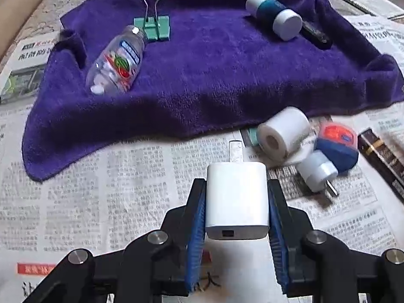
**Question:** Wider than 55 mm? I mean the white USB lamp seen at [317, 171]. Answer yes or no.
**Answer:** no

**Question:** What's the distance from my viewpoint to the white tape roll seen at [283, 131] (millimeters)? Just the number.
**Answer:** 181

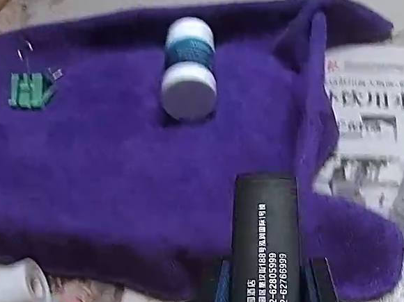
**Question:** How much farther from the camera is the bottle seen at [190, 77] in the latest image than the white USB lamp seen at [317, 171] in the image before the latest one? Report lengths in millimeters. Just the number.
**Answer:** 85

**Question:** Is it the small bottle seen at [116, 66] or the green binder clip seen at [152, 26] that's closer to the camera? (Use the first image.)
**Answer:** small bottle

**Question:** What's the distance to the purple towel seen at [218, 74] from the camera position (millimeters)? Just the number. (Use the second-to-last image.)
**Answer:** 251

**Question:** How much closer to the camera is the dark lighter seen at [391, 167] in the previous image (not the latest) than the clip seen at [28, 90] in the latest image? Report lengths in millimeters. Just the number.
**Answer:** 127

